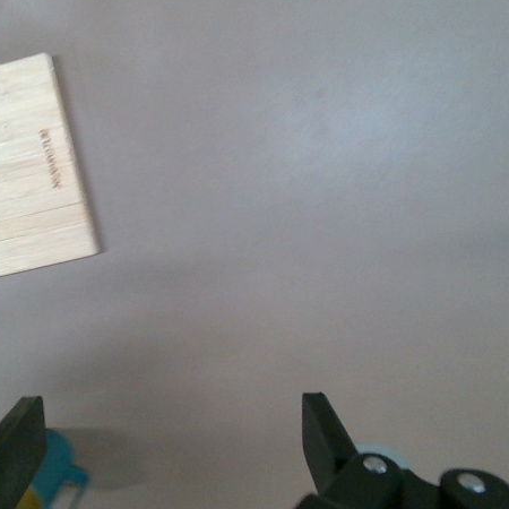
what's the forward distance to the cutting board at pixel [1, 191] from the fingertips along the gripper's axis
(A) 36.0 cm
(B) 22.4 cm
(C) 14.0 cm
(A)
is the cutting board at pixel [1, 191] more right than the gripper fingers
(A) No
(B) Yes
(A)
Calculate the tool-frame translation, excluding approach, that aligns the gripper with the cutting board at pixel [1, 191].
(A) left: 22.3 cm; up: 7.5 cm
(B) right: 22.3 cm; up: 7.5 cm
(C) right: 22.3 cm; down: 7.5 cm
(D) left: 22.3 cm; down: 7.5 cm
(A)
